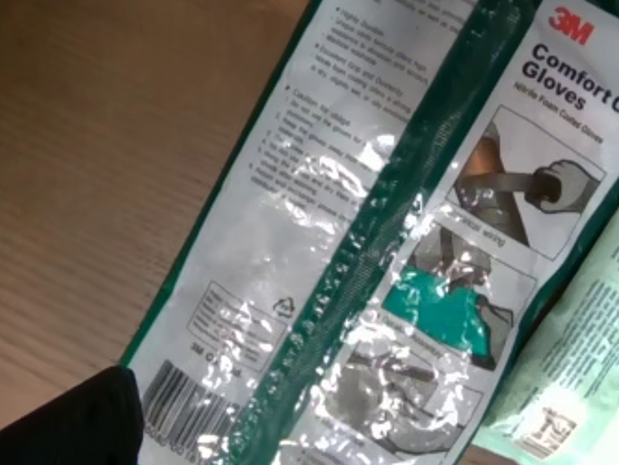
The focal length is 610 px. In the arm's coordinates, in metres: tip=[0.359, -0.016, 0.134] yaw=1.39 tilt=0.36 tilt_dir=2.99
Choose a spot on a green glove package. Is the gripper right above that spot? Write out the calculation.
Green glove package: pixel (515, 26)
Spot straight below the gripper: (382, 246)
Gap right in the picture ≈ 0.046 m
Gap up in the picture ≈ 0.080 m
Picture right, in the arm's axes = (cos(yaw), sin(yaw)) = (cos(1.39), sin(1.39)) = (0.180, 0.984)
Picture up, in the arm's axes = (-sin(yaw), cos(yaw)) = (-0.984, 0.180)
Move = gap right × picture right + gap up × picture up = 0.046 × (0.180, 0.984) + 0.080 × (-0.984, 0.180) = (-0.070, 0.060) m
Goal = tip + move = (0.359, -0.016) + (-0.070, 0.060) = (0.289, 0.044) m
Length of the move = √((-0.070)² + 0.060²) = 0.092 m
Lined up (within 0.02 m)? 0.092 ≥ 0.02, so no
